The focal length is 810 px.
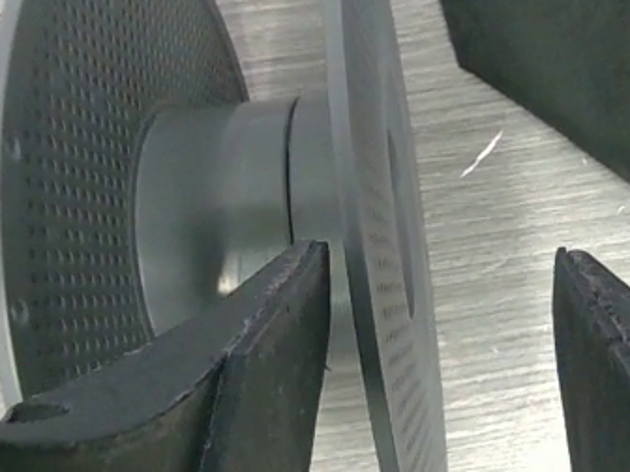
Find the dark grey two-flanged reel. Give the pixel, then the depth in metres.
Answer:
[220,182], 0.209 metres

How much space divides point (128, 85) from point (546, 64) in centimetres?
17.5

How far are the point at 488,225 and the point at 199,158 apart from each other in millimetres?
155

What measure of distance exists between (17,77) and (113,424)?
107mm

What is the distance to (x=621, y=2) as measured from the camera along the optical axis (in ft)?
0.994

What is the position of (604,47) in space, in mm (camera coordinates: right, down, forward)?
(115, -75, 304)

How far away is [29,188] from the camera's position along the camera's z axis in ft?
0.539

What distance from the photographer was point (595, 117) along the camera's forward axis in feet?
1.002

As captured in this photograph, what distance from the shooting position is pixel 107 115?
0.647 feet

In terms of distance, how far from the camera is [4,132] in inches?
6.24

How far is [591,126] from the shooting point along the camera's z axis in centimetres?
30.6

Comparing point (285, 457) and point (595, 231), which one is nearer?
point (285, 457)

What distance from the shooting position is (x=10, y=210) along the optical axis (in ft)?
0.520

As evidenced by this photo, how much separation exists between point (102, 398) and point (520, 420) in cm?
27.0

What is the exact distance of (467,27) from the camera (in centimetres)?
32.6

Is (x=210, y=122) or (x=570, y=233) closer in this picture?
(x=210, y=122)

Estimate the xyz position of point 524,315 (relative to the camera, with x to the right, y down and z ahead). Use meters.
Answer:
(0.086, 0.033, 0.326)
